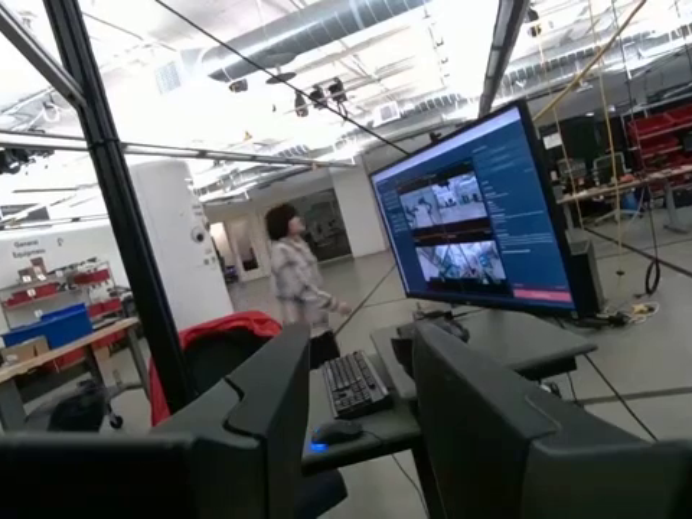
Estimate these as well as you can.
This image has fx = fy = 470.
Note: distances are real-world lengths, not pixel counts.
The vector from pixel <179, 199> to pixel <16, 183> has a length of 197 centimeters.
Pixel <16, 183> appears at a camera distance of 489 centimeters.
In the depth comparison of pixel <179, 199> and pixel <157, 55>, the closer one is pixel <157, 55>.
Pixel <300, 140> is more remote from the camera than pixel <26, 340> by 231 centimeters.
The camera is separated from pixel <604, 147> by 563 centimeters.
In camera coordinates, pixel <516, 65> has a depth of 536 centimeters.
